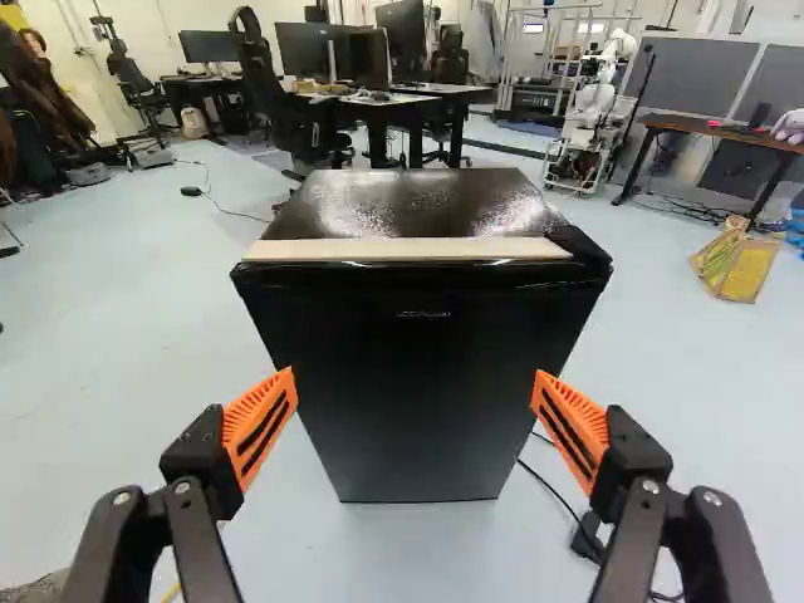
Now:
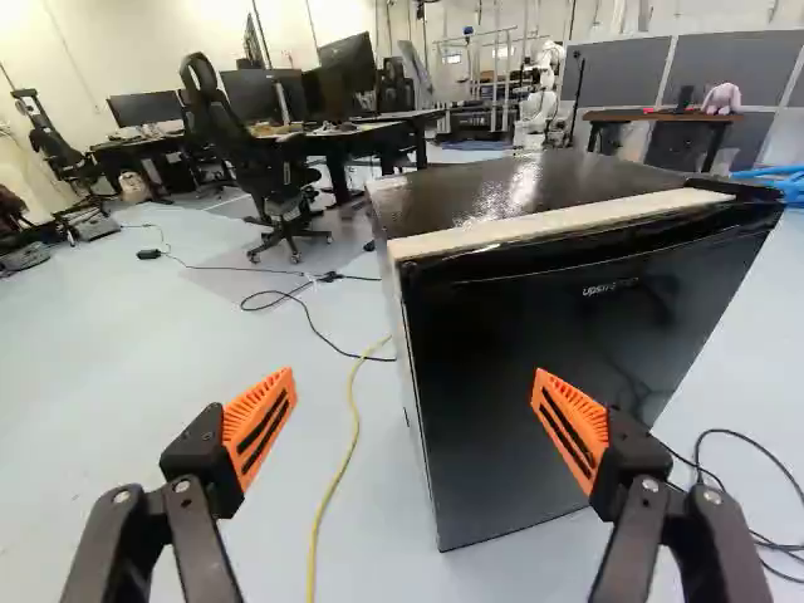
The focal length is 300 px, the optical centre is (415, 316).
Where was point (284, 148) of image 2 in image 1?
[316, 110]
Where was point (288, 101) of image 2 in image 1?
[337, 59]
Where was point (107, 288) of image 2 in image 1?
[149, 216]
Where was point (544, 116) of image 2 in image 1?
[598, 110]
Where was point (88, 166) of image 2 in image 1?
[156, 96]
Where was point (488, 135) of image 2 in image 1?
[549, 118]
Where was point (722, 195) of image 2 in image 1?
[562, 251]
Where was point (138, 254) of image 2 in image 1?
[182, 189]
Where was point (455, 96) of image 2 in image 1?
[527, 69]
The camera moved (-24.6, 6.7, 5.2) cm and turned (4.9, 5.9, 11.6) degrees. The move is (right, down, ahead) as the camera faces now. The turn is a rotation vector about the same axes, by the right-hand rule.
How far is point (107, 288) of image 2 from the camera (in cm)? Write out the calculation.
In image 1: (149, 216)
Lens distortion: too large to triangulate
Depth by eye ≈ 217.4 cm
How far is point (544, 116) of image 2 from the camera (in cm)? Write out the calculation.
In image 1: (598, 110)
Lens distortion: small
Without the rotation = (598, 110) rotated by (-4.9, -5.9, -11.6) degrees = (512, 128)
Shift in x = 512 − 544 = -32 px
Pixels from centre = 512 − 415 = 97 px
Depth = (focal length × move right − pixels from centre × move ahead) / shift = (300 × (-24.6) − 97 × 5.2) / (-32) = (-7380 − 504.4) / (-32) = -7884.4 / (-32) = 246.4 cm
